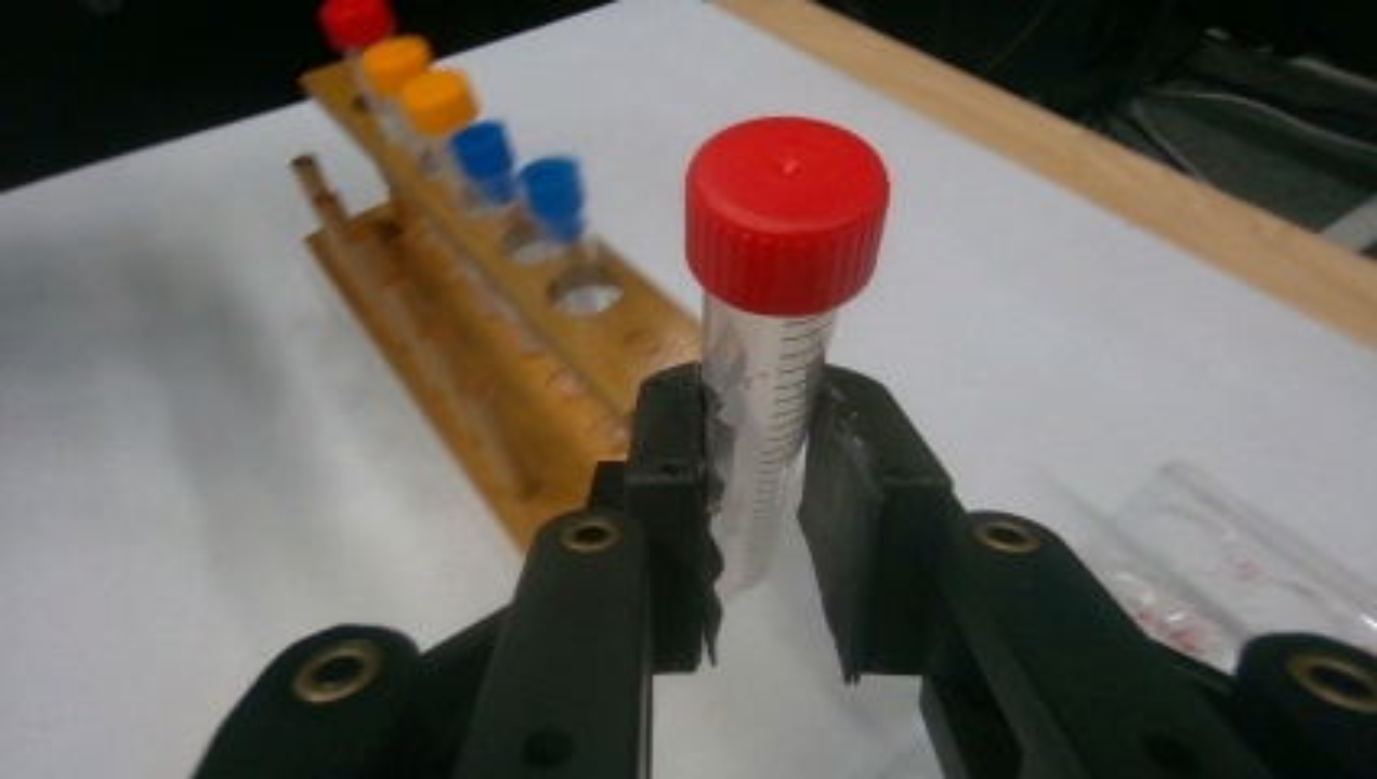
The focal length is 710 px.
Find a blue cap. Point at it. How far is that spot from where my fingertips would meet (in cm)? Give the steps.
Where the fingertips would meet: at (743, 430), depth: about 11.2 cm
Blue cap: at (553, 180), depth: about 18.3 cm
Ahead = object depth - fingertip depth = 18.3 - 11.2 = 7.1 cm
Right of the fingertips: about -4.3 cm
Down from the fingertips: about -6.0 cm
Straight-line distance = sqrt(ahead^2 + right^2 + down^2) = sqrt(7.1^2 + (-4.3)^2 + (-6.0)^2) = 10.2 cm
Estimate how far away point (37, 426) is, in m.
0.289
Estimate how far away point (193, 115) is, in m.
0.750
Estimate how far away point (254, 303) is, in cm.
33.5
